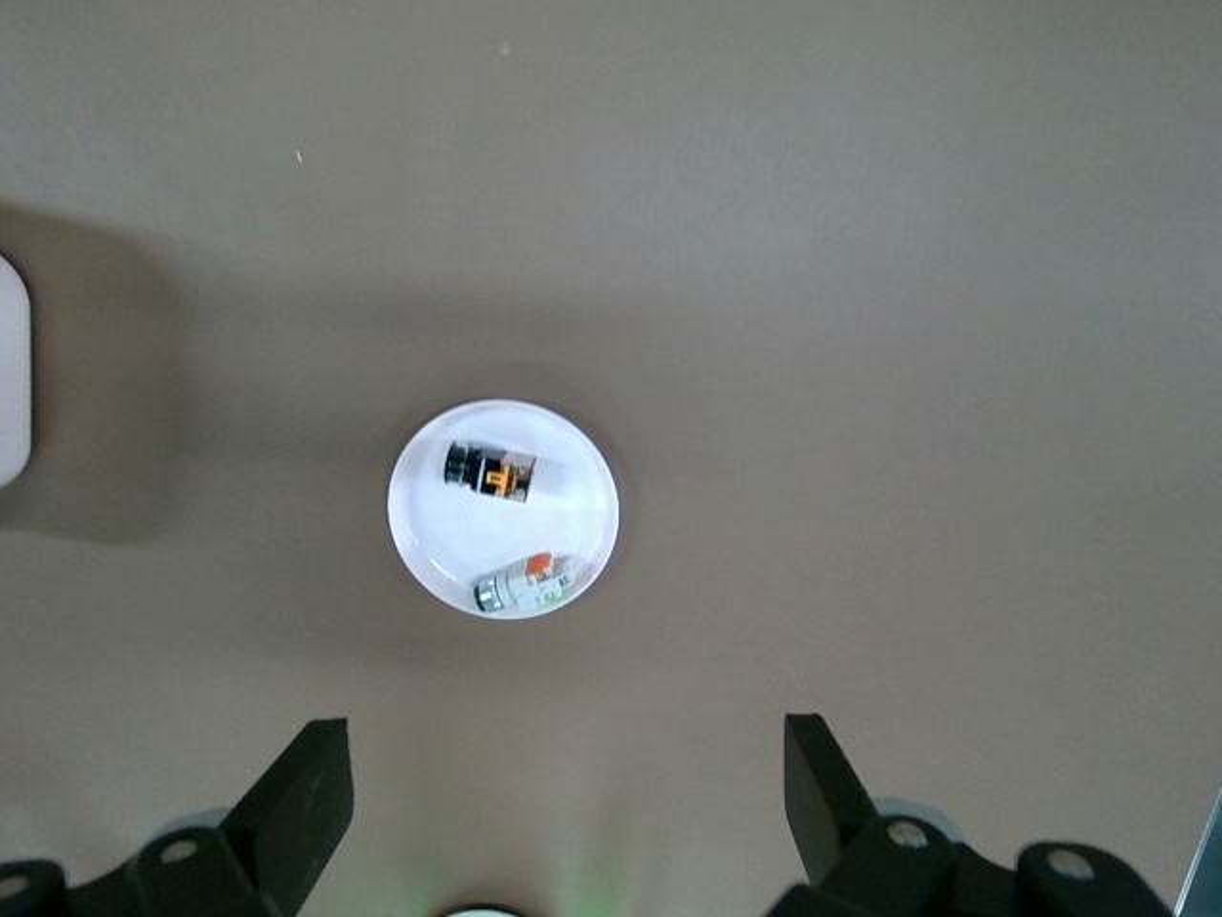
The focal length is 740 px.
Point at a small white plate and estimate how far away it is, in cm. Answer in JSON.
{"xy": [432, 526], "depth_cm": 60.9}
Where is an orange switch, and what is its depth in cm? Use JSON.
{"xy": [491, 470], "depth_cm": 56.3}
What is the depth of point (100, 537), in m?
0.614
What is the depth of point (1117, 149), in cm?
53.0
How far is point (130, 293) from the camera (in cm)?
56.0
